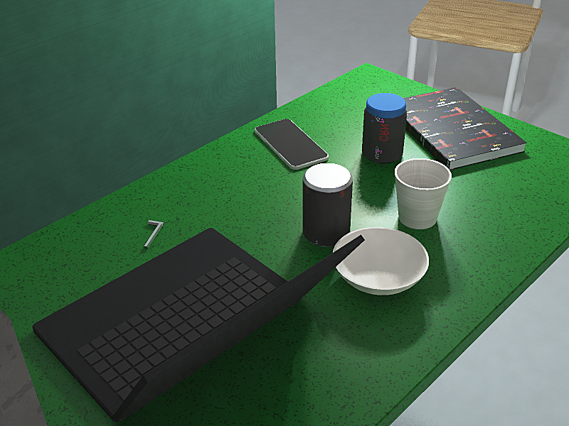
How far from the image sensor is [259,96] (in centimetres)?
185.4

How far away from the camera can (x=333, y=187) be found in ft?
3.38

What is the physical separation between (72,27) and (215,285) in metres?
0.66

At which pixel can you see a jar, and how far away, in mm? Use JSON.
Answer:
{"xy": [384, 128], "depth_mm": 1228}

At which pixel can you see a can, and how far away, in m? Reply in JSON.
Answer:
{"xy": [326, 204], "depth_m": 1.042}

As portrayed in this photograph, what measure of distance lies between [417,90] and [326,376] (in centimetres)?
79.2

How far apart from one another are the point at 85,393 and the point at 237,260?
11.39 inches

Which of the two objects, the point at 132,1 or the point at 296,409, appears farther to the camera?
the point at 132,1

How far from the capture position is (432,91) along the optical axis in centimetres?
149.2

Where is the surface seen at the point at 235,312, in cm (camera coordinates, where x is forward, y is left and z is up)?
(96.9, 6.6, -13.4)

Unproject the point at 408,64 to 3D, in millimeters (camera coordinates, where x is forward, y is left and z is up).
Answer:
(2755, -477, 572)

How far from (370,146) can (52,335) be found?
62.3 cm

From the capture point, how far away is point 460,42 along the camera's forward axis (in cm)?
261.2

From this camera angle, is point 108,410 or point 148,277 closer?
point 108,410

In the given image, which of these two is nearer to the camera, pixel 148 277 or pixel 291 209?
pixel 148 277

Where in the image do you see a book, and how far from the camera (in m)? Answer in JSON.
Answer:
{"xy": [459, 129], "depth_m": 1.330}

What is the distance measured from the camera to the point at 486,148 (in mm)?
1278

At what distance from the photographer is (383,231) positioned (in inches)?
42.05

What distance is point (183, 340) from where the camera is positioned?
93.0cm

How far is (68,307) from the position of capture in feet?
3.22

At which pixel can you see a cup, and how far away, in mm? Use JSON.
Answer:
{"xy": [420, 201], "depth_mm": 1083}
